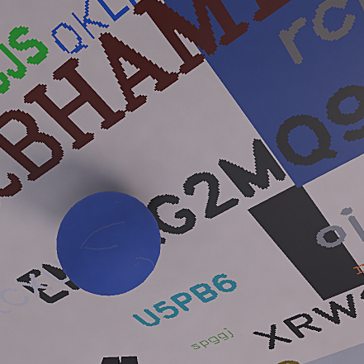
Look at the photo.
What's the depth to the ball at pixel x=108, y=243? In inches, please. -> The ball at pixel x=108, y=243 has a depth from the camera of 5.6 in.
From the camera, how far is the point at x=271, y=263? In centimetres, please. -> The point at x=271, y=263 is at a depth of 19.9 cm.
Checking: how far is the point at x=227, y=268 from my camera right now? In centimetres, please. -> From where the picture was taken, the point at x=227, y=268 is about 20.1 cm away.
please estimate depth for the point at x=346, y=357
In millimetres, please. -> The estimated depth of the point at x=346, y=357 from the camera is 251 mm.
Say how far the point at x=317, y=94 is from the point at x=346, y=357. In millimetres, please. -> The vector from the point at x=317, y=94 to the point at x=346, y=357 has a length of 177 mm.
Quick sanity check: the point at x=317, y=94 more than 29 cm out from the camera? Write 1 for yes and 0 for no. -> 0
